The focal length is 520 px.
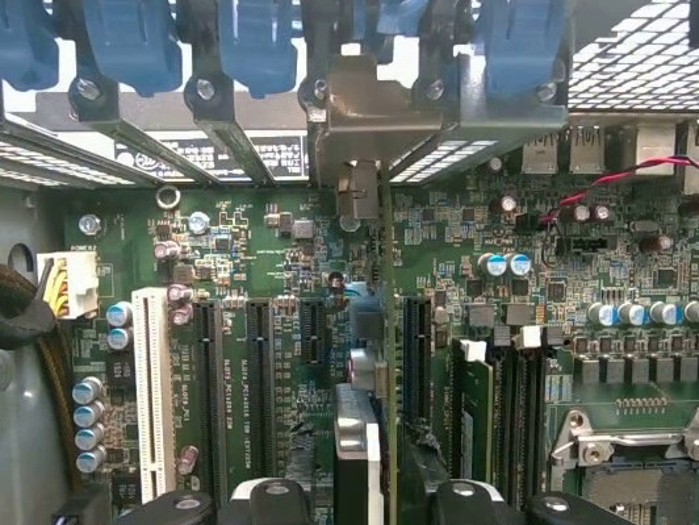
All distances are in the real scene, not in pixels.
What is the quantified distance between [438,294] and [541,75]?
0.127 m

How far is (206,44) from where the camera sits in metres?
0.087

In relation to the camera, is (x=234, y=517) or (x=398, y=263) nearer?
(x=234, y=517)

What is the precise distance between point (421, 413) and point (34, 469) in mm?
146

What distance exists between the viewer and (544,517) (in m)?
0.094

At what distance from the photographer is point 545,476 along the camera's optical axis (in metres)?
0.212

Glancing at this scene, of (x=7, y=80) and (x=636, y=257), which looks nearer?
(x=7, y=80)

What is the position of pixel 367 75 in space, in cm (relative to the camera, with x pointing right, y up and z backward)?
(0.3, 3.3, -9.5)

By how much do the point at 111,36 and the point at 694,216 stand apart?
21.8cm

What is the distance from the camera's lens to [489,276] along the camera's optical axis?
20.8 cm

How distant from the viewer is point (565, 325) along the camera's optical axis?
8.32 inches

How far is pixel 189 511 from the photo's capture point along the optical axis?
93mm

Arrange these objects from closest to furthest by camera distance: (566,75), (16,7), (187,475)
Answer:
(16,7) < (566,75) < (187,475)

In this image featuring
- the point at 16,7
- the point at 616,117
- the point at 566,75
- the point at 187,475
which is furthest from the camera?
the point at 187,475

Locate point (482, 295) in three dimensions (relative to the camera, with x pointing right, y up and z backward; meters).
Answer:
(0.053, -0.013, -0.209)

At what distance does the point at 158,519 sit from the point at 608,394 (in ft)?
0.618

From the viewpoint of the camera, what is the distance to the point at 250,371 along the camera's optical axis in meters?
0.201

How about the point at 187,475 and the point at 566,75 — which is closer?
the point at 566,75

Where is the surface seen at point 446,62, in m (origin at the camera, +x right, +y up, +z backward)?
(0.017, 0.036, -0.095)

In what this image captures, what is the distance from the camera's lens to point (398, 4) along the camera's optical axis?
3.23 inches

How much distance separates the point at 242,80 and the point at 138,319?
0.425 ft

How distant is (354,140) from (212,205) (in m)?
0.110

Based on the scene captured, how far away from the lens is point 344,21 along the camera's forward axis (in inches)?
3.43
